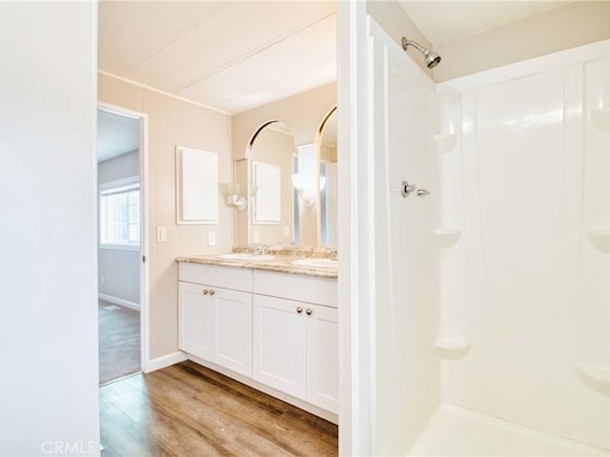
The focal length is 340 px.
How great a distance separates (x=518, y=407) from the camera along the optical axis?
1791 millimetres

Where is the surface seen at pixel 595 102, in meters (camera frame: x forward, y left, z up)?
(1.61, -1.36, 0.59)

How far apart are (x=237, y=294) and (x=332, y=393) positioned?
865 mm

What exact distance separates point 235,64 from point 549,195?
1972 millimetres

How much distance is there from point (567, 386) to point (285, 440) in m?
1.42

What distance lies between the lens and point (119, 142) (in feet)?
13.5

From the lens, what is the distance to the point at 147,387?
2246mm

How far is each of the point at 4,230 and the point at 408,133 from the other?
1.52m

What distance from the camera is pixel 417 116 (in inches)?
65.9

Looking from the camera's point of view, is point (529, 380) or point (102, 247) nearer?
point (529, 380)

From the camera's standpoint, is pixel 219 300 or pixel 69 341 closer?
pixel 69 341

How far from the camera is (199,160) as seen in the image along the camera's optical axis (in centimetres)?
282

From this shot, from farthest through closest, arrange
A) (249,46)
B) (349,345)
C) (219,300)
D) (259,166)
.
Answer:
(259,166)
(219,300)
(249,46)
(349,345)

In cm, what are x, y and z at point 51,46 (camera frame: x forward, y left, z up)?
(45, 35, 25)

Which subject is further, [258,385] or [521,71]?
[258,385]

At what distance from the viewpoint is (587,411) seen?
1.63 meters

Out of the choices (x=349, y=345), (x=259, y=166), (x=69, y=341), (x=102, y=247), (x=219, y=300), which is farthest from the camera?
(x=102, y=247)

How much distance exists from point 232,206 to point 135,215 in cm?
250

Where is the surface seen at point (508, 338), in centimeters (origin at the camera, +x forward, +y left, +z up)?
(183, -109, -59)

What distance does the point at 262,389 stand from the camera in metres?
2.21

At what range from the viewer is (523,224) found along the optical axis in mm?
1792

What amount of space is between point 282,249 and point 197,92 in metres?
1.41

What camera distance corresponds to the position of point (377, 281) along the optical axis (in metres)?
1.32
